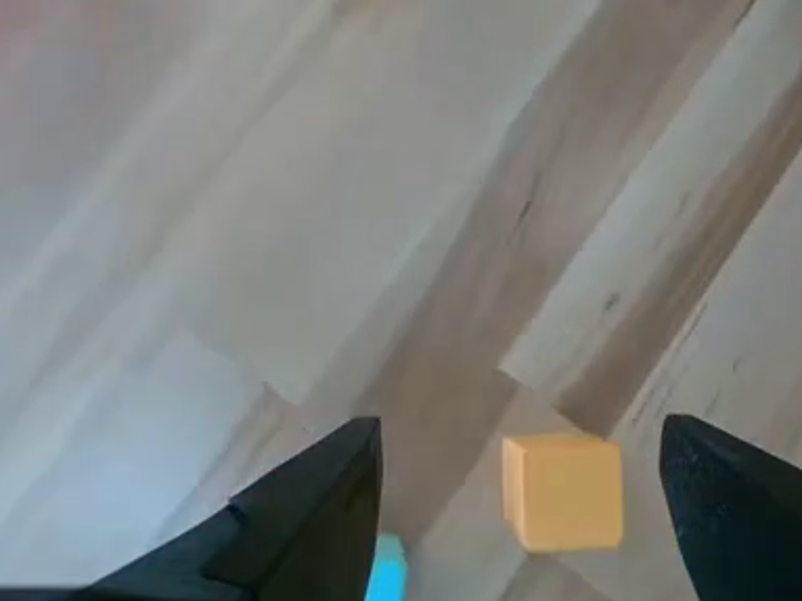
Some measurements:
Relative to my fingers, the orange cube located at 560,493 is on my right.
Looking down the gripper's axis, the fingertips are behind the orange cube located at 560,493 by 0.07 m.
